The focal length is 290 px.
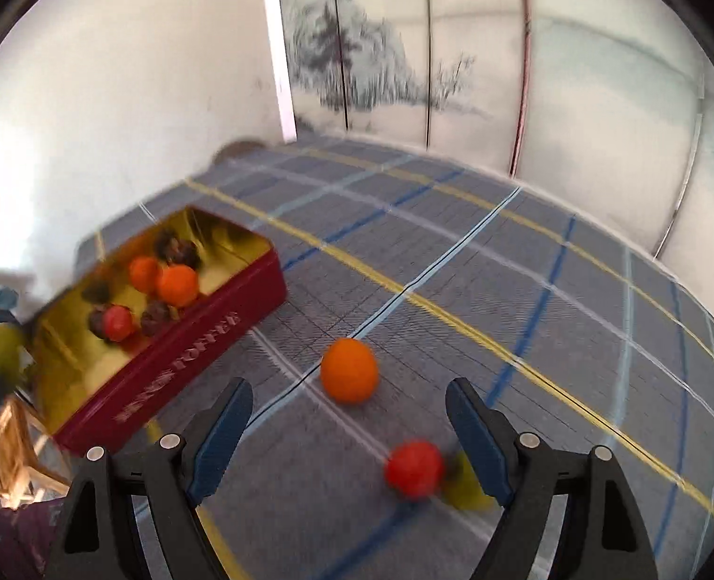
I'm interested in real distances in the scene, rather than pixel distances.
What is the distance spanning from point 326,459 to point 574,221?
1.456 feet

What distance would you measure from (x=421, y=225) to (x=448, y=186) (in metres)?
0.135

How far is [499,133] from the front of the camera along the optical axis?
69.8 cm

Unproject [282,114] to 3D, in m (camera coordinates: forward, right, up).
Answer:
(1.587, -0.473, 1.147)

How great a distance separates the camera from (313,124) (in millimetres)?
1486

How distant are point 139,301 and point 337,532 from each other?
0.924 ft

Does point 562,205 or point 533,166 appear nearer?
point 562,205

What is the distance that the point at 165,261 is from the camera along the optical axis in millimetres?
278

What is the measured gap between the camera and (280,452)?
0.144 meters

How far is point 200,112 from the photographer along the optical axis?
1237 mm

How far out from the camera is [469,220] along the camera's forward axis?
0.321m

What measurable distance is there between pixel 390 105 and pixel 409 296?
1.184 metres

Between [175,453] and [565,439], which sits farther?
[565,439]

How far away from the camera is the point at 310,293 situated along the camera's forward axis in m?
0.238

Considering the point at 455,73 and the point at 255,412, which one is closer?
the point at 255,412

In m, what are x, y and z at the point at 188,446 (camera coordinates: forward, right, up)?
(0.063, -0.047, -0.044)

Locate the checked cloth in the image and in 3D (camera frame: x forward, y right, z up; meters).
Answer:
(492, 247), at (0.281, 0.143, 0.046)

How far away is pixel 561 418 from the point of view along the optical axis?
0.475ft
